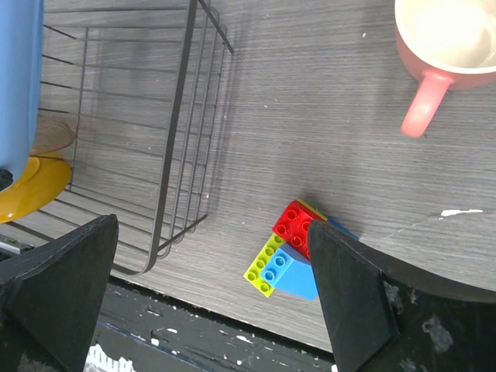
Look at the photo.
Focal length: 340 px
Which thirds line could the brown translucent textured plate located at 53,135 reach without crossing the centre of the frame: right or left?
left
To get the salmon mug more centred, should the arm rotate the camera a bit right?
yes
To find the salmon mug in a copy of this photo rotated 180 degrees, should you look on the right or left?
left
